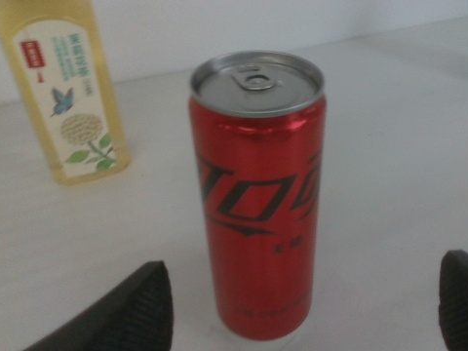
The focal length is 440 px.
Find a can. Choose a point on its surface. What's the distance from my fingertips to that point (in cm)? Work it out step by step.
Where the fingertips would meet: pixel (308, 290), depth ~ 11.9 cm
Can: pixel (256, 196), depth ~ 18.0 cm
Forward = object depth - fingertip depth = 18.0 - 11.9 = 6.1 cm
Right of the fingertips ~ -1.9 cm
Down from the fingertips ~ -2.2 cm
Total distance = sqrt(forward**2 + right**2 + down**2) = sqrt(6.1**2 + (-1.9)**2 + (-2.2)**2) = 6.8 cm
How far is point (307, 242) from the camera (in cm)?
22.0
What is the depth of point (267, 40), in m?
0.541
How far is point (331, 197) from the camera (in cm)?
35.4
